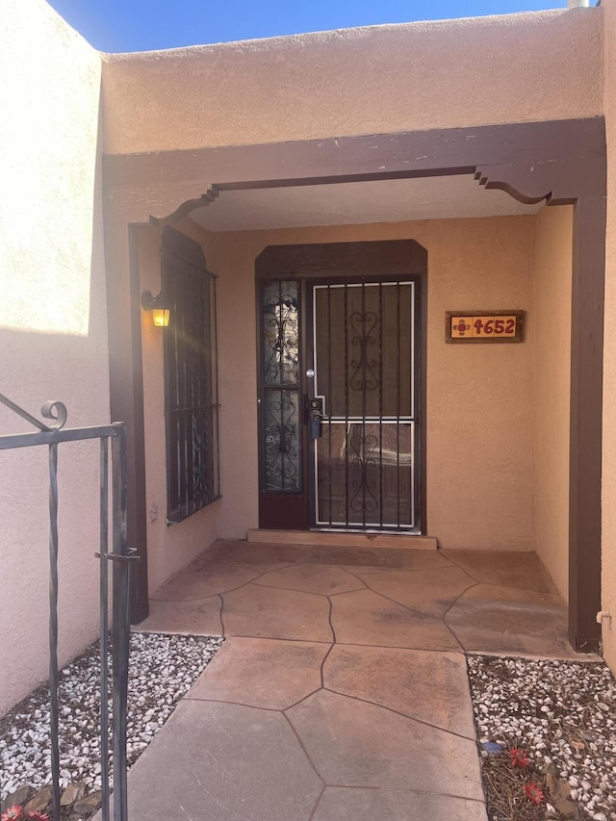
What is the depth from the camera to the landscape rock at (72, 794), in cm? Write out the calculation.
Edge pixels: (61, 794), (84, 794)
True size parallel to the image plane ~ 8.2 cm
Size in the image = 84 - 61 = 23 px
Focal length ~ 530 px
Distance = focal length * true size / size in the image = 530 * 8.2 / 23 = 189.0 cm
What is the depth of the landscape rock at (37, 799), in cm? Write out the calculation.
Edge pixels: (43, 786), (43, 812)
True size parallel to the image plane ~ 9.0 cm
Size in the image = 812 - 786 = 26 px
Distance = focal length * true size / size in the image = 530 * 9.0 / 26 = 183.5 cm
